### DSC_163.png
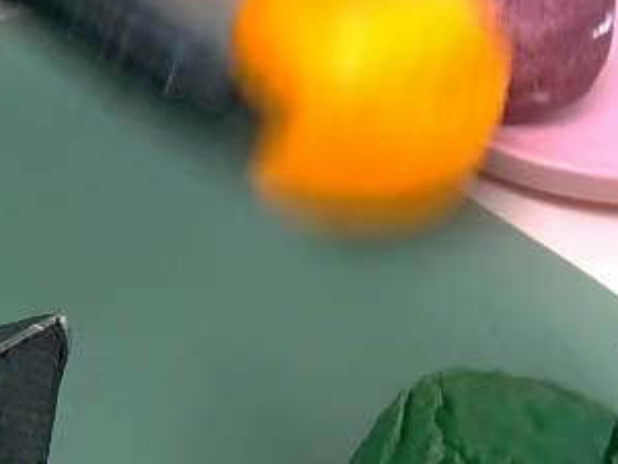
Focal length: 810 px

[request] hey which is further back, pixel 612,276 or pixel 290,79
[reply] Pixel 612,276 lies farther out.
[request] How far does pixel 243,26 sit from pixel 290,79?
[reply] ~2.3 centimetres
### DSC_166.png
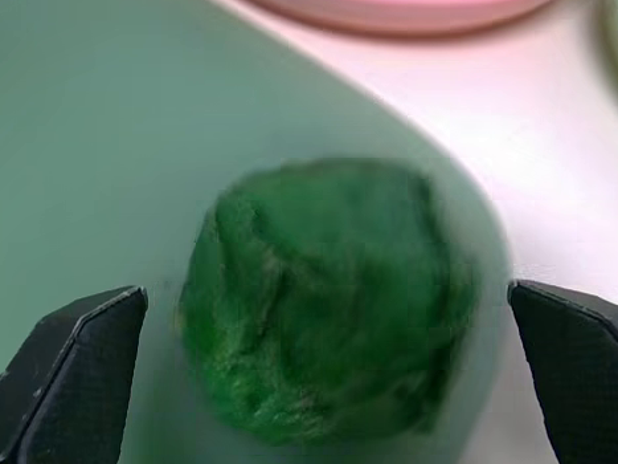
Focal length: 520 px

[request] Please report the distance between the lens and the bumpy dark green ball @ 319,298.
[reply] Approximately 8.8 centimetres.
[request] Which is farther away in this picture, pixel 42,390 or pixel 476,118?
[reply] That's pixel 476,118.
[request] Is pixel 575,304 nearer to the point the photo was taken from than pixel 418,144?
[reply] Yep.
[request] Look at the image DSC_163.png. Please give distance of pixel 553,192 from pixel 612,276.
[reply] Roughly 3.3 centimetres in a straight line.
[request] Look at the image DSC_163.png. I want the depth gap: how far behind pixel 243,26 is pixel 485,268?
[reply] Depth difference is 4.6 centimetres.
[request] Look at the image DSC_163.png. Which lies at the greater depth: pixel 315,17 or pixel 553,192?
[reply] pixel 553,192
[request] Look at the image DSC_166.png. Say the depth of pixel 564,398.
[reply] Somewhere near 8.5 centimetres.
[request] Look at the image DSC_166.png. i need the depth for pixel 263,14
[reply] Maybe 19.8 centimetres.
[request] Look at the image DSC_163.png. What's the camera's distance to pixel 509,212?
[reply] Depth: 24.9 centimetres.
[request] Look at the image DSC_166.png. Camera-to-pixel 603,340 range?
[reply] Around 7.6 centimetres.
